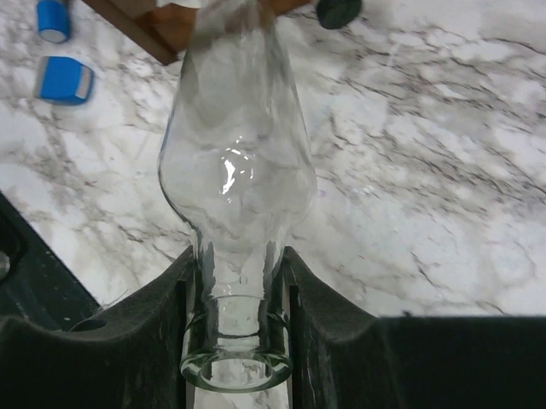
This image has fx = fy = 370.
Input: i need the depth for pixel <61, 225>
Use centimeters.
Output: approx. 34.5 centimeters
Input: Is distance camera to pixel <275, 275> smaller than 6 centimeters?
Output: no
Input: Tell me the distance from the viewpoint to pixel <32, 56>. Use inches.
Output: approx. 15.2 inches
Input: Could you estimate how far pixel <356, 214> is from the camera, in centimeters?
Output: approx. 26.1 centimeters
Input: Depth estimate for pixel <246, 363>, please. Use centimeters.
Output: approx. 10.3 centimeters
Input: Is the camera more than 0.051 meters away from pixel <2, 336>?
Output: no
